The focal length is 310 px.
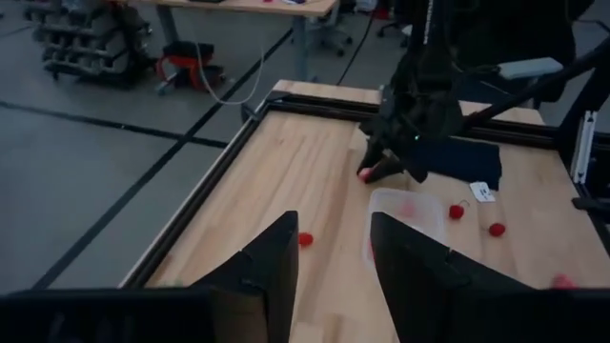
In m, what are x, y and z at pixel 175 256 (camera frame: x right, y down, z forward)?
(-0.225, 0.142, 0.527)

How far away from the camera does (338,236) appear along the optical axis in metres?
0.55

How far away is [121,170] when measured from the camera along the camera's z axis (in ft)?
6.77

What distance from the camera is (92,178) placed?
2008 millimetres

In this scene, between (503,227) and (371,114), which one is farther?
(371,114)

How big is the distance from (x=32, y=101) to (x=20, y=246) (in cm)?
183.3

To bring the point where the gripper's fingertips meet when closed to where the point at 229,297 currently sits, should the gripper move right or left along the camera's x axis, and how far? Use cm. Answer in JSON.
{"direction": "left", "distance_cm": 2.0}

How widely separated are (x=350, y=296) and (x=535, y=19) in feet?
5.20

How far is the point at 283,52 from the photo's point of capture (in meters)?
3.50

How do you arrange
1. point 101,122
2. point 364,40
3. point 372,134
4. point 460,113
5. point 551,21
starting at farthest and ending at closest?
point 364,40, point 101,122, point 551,21, point 372,134, point 460,113

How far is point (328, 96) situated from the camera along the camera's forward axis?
0.92m

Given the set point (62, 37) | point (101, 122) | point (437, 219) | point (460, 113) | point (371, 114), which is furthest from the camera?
point (62, 37)

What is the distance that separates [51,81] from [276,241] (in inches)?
159.04

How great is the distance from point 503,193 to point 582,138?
217 millimetres

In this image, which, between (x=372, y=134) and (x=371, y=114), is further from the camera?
(x=371, y=114)

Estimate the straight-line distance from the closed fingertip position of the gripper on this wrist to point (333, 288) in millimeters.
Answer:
406

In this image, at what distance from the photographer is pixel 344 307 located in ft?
1.51

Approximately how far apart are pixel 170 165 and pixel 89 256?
74.4 cm

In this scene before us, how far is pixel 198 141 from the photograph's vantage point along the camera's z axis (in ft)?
7.53

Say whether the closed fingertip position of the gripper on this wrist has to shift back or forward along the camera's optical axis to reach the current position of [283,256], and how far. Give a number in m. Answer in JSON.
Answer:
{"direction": "back", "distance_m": 0.036}

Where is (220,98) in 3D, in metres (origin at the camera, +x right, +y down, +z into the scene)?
(-0.774, -0.677, 2.755)

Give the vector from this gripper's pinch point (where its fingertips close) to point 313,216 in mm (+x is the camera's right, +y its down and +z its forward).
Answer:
(1, 62, 480)

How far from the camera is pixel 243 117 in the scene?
84.7cm

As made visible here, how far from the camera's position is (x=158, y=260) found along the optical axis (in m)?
0.52

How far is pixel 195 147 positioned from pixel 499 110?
1.99m

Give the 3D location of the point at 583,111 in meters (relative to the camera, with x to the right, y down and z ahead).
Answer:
(0.593, -0.134, 0.654)

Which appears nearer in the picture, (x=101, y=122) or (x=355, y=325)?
(x=355, y=325)
